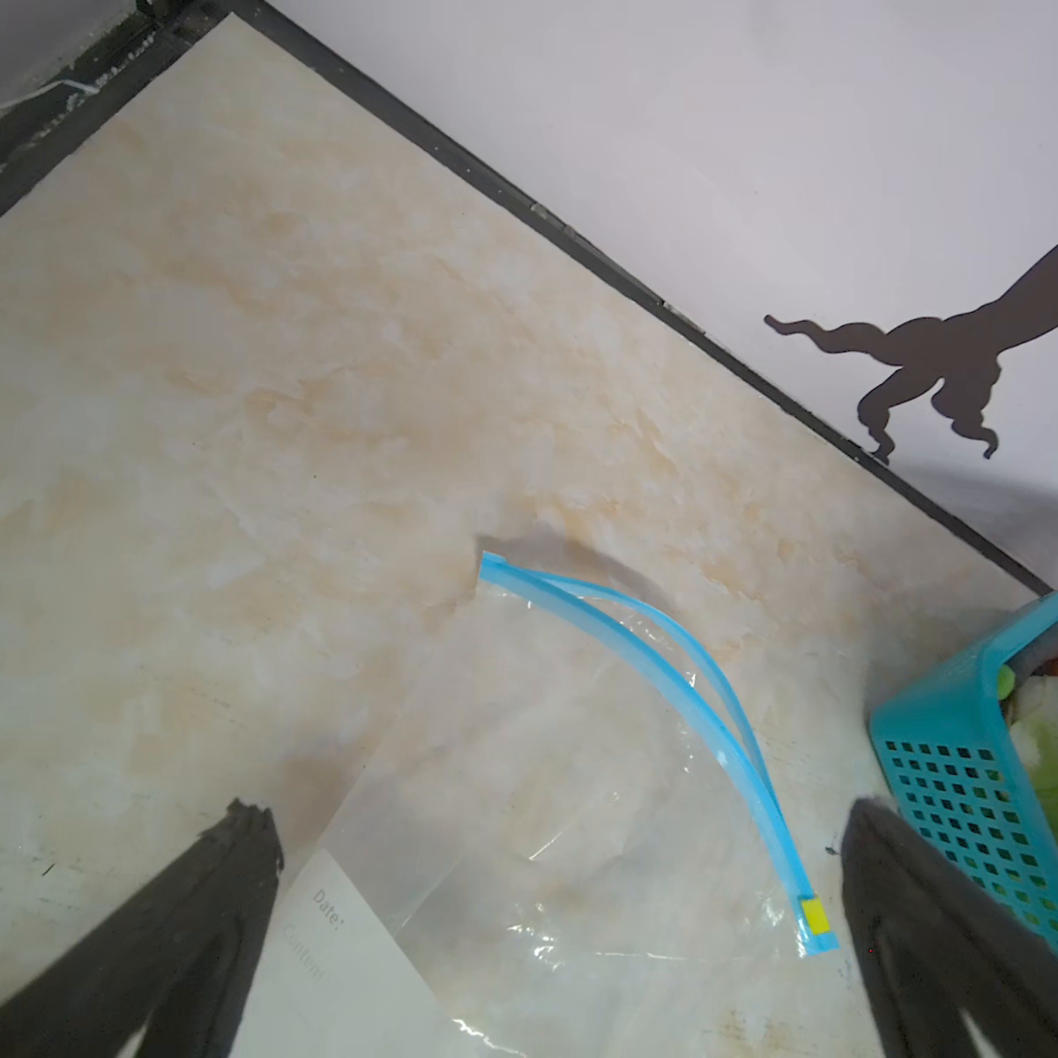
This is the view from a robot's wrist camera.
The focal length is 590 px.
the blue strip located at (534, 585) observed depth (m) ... 0.32
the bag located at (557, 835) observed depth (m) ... 0.29
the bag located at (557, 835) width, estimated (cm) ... 22
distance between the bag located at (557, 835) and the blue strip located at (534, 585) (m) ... 0.12
